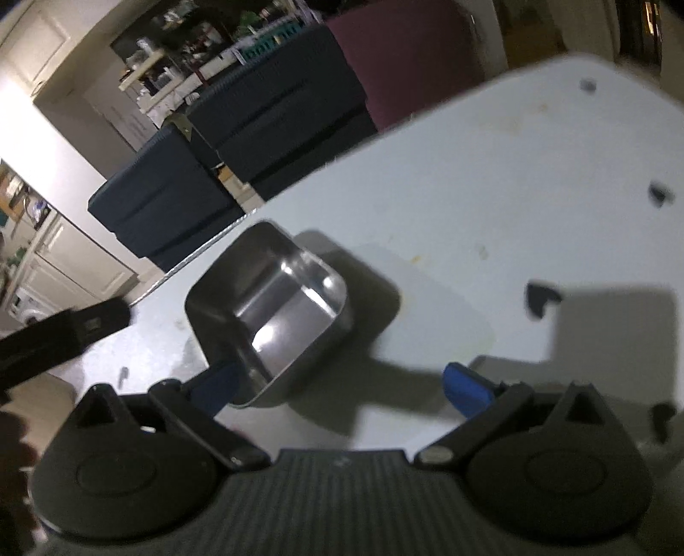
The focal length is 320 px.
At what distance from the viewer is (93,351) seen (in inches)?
14.02

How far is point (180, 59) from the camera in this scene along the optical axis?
1.115 meters

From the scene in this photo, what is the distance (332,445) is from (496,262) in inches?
5.73

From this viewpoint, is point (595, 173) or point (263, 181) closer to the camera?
point (595, 173)

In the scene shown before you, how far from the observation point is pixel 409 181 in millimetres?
249

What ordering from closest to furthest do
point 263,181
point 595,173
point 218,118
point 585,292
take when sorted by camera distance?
point 585,292 < point 595,173 < point 218,118 < point 263,181

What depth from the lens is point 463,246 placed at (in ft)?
0.648

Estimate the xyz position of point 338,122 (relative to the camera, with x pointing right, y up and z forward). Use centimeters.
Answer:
(-2.2, 37.7, 64.6)

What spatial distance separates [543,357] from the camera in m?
0.142

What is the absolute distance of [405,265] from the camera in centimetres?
20.9

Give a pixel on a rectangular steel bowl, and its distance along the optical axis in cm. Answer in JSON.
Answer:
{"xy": [274, 308], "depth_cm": 22.8}

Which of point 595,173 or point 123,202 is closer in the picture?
point 595,173

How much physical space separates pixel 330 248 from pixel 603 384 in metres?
0.207

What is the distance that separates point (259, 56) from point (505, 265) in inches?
24.19

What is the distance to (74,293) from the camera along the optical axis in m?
1.786

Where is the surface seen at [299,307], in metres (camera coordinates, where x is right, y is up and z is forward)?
(-0.033, -0.012, 0.219)

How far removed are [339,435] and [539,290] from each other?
14.1 cm

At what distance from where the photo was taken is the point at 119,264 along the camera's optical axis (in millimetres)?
1791
